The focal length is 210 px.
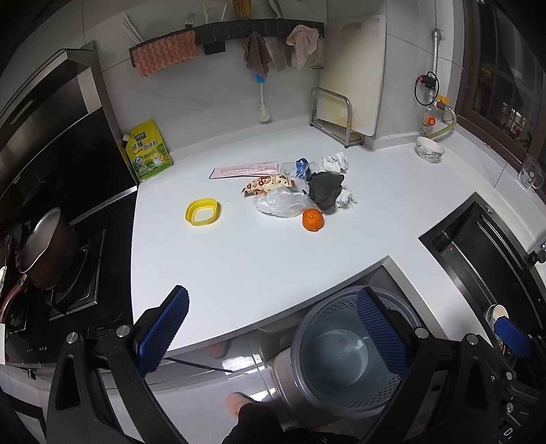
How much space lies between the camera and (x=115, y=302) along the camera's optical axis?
0.314 meters

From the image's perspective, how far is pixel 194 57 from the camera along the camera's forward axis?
364 mm

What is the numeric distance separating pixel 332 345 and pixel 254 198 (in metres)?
0.474

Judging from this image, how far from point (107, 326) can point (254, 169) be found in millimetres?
515

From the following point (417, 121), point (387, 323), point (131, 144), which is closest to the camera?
point (387, 323)

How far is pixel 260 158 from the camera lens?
59.6cm

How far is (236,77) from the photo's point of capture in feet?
1.730

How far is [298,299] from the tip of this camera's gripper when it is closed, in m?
0.204

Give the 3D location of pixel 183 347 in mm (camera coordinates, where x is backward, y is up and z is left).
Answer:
(-268, -184, 141)

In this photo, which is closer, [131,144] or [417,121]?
[131,144]

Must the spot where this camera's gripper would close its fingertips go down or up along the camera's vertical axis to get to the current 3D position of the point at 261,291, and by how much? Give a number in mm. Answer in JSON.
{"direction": "down", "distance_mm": 66}

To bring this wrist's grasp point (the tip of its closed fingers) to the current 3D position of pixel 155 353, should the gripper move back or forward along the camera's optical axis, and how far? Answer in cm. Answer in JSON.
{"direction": "back", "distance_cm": 6.4}

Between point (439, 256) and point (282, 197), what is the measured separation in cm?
35.8

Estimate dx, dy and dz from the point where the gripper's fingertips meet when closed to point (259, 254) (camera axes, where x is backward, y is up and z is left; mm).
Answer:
(-245, -11, 24)

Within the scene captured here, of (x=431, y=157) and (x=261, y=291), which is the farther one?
(x=431, y=157)

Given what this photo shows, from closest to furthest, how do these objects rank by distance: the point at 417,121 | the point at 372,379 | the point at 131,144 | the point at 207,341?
the point at 207,341 < the point at 372,379 < the point at 131,144 < the point at 417,121

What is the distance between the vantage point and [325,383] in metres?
0.450

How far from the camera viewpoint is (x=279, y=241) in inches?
15.40

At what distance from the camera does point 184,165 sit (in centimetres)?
60.9

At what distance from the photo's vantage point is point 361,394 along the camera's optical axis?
367mm

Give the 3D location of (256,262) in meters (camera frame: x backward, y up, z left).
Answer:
(-0.365, -0.058, 0.030)

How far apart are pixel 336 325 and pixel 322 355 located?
10.1 centimetres

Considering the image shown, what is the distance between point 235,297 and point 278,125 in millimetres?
630

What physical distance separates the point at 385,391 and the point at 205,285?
0.472m

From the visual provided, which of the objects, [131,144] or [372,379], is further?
[131,144]

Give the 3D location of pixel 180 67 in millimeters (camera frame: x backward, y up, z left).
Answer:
(-433, 476, 273)

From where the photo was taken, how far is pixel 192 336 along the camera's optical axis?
0.915 ft
